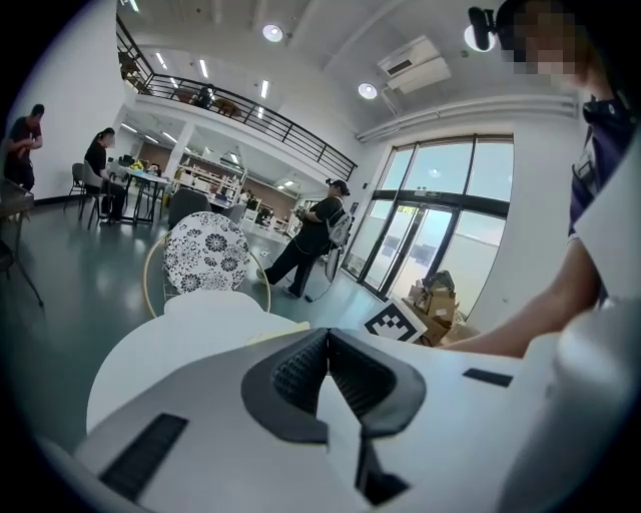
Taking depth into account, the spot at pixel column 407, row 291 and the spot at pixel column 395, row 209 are 204 centimetres apart.
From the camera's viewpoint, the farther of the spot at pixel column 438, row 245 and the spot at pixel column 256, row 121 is the spot at pixel column 256, row 121.
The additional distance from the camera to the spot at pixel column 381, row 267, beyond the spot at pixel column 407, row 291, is 68 centimetres.
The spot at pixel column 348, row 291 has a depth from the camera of 299 centimetres.
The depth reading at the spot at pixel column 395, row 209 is 356 centimetres.
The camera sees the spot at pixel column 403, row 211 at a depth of 338 centimetres.
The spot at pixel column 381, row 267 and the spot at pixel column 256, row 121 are 514 centimetres apart.
